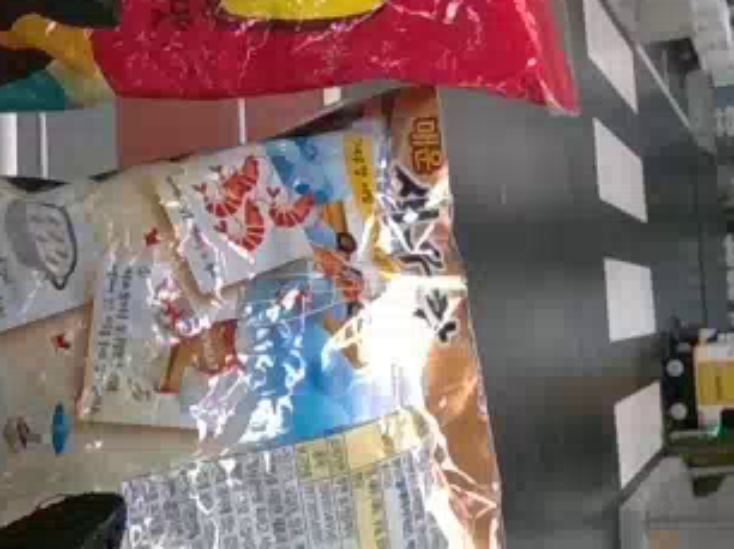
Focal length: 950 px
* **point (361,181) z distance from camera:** 26.4 centimetres.
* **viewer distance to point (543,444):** 425.2 centimetres.
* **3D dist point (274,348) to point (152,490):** 4.5 centimetres.
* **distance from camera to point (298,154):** 26.0 centimetres.
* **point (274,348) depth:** 24.8 centimetres.
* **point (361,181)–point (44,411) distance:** 9.8 centimetres.
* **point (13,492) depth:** 23.2 centimetres.
